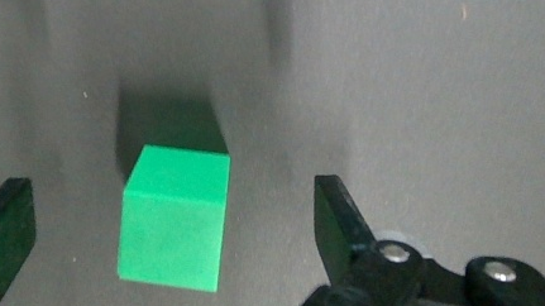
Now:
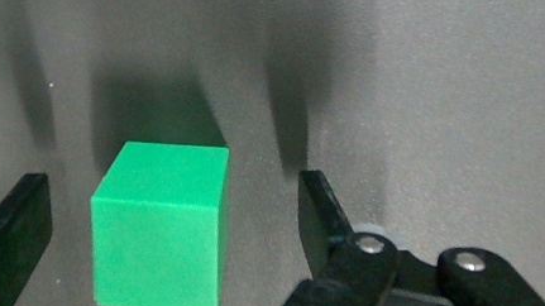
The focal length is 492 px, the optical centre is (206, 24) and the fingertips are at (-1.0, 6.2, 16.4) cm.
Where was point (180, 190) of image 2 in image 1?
[194, 188]
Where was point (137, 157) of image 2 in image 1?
[156, 158]
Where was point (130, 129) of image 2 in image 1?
[147, 135]
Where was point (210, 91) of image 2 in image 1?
[216, 104]
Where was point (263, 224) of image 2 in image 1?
[255, 219]
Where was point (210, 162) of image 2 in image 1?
[218, 166]
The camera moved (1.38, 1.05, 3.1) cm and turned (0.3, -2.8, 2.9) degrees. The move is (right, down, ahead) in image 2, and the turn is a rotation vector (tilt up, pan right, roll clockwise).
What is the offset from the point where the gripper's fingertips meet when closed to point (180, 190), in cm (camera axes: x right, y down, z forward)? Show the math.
In image 1: (194, 188)
Lens distortion: small
Without the rotation = (194, 188) rotated by (-0.3, 2.8, -2.9) degrees = (226, 191)
Parallax in x = 226 - 180 = 46 px
Pixels from centre = 226 - 206 = 20 px
Depth = (focal length * move right - pixels from centre * move ahead) / parallax = (492 * 1.38 - 20 * 3.1) / 46 = (678.96 - 62) / 46 = 616.96 / 46 = 13.4 cm
Right of the camera = (x - centre x) * depth / focal length = (180 - 206) * 13.4 / 492 = -0.7 cm
Down from the camera = (y - centre y) * depth / focal length = (190 - 24) * 13.4 / 492 = 4.5 cm
Offset = (right, down, depth) - fingertips = (-0.7, 4.5, 13.4) - (-1.0, 6.2, 16.4) = (0.3, -1.7, -3.0) cm
Between the fingers? no
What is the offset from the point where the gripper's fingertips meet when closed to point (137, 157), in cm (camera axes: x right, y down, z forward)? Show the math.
In image 1: (156, 158)
Lens distortion: small
Without the rotation = (156, 158) rotated by (-0.3, 2.8, -2.9) degrees = (187, 162)
Parallax in x = 187 - 137 = 50 px
Pixels from centre = 187 - 206 = -19 px
Depth = (focal length * move right - pixels from centre * move ahead) / parallax = (492 * 1.38 - (-19) * 3.1) / 50 = (678.96 - (-58.9)) / 50 = 737.86 / 50 = 14.8 cm
Right of the camera = (x - centre x) * depth / focal length = (137 - 206) * 14.8 / 492 = -2.1 cm
Down from the camera = (y - centre y) * depth / focal length = (157 - 24) * 14.8 / 492 = 4.0 cm
Offset = (right, down, depth) - fingertips = (-2.1, 4.0, 14.8) - (-1.0, 6.2, 16.4) = (-1.1, -2.2, -1.6) cm
Between the fingers? no
